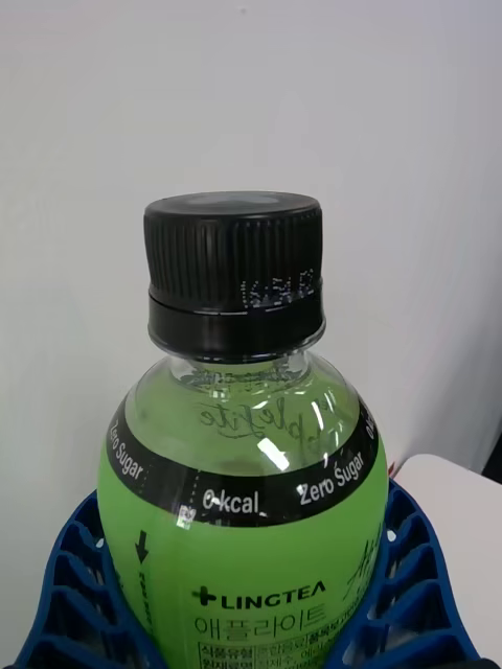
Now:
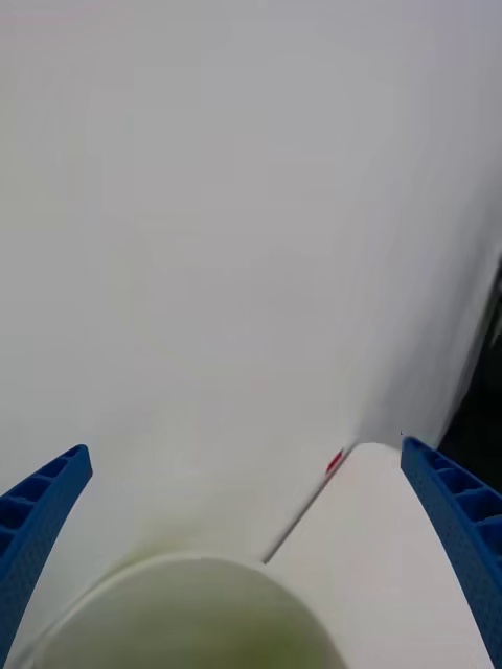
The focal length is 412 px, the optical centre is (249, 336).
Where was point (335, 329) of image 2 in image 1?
[392, 340]
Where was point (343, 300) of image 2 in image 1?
[400, 309]
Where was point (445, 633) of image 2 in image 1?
out of view
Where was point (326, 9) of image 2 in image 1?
[384, 16]
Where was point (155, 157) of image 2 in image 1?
[224, 169]
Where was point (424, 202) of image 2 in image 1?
[479, 206]
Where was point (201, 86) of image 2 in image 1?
[267, 97]
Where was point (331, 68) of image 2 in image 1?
[388, 74]
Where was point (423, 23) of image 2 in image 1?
[477, 23]
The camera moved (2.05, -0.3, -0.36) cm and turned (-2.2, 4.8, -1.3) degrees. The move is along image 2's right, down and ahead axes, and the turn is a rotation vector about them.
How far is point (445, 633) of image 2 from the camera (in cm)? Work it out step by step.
In image 1: out of view, so can't triangulate
Depth ≈ 44.5 cm
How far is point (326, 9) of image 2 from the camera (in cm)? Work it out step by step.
In image 1: (384, 16)
Lens distortion: small
With the camera's turn undone = (384, 16) rotated by (2.2, -4.8, 1.3) degrees = (358, 1)
Shift in x = 358 - 326 = 32 px
Pixels from centre = 358 - 249 = 109 px
Depth = (focal length × move right - pixels from centre × move ahead) / shift = (412 × 2.05 - 109 × (-0.36)) / 32 = (844.6 - (-39.24)) / 32 = 883.84 / 32 = 27.6 cm
